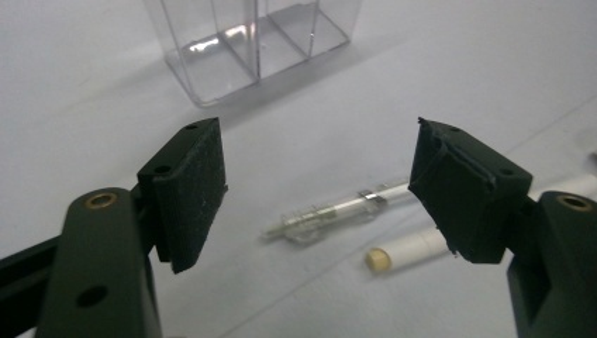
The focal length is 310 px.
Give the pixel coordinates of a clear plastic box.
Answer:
[255,42]

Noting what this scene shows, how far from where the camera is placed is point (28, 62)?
7.81 inches

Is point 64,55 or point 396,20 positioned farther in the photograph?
point 396,20

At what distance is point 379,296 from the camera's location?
14.4cm

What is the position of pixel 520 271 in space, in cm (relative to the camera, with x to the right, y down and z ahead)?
(5.3, 2.4, 7.2)

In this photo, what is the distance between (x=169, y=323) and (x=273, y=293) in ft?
0.152

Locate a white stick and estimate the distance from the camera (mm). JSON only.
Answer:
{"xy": [411, 249], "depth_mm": 146}

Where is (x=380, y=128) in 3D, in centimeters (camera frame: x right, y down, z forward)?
(5.2, -2.5, 19.2)

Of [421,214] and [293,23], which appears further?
[293,23]

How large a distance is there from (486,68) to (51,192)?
29.2 cm

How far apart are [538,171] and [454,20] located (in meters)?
0.143

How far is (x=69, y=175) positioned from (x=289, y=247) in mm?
123

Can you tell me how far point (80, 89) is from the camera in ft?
0.627

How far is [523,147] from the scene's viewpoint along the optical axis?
0.194 m

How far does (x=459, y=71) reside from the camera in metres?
0.224

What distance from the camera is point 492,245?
81mm

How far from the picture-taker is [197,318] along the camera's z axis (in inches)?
5.25

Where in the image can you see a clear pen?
(331, 211)

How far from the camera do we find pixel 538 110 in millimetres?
211

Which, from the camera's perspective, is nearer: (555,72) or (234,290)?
(234,290)
